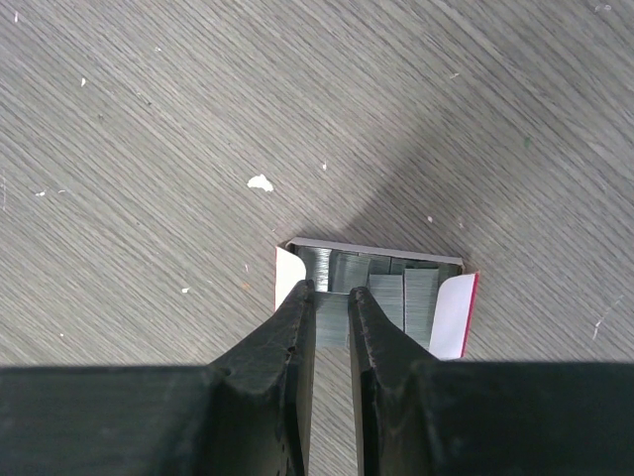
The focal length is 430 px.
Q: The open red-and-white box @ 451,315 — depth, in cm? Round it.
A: 15 centimeters
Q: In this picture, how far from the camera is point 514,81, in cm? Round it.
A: 14 centimeters
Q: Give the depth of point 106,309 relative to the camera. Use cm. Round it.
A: 21 centimeters
